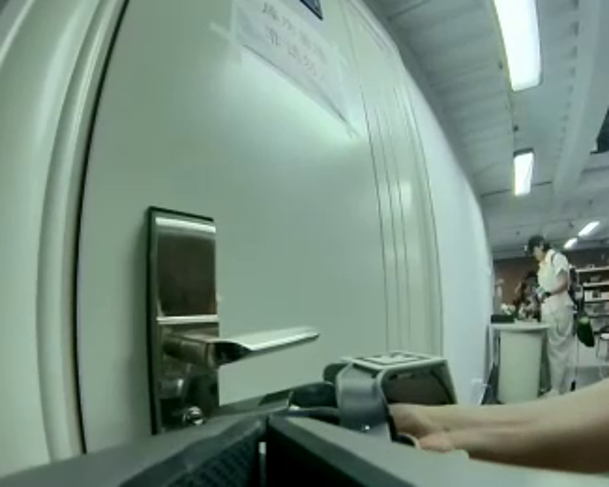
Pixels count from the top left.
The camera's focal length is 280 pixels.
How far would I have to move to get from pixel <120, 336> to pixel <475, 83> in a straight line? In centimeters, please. About 267 centimeters
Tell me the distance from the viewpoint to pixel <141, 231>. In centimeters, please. About 23 centimeters
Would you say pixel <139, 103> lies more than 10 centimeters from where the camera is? Yes
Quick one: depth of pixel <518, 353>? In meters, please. About 2.42 meters
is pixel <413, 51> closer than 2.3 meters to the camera Yes
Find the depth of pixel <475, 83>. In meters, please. About 1.97 meters
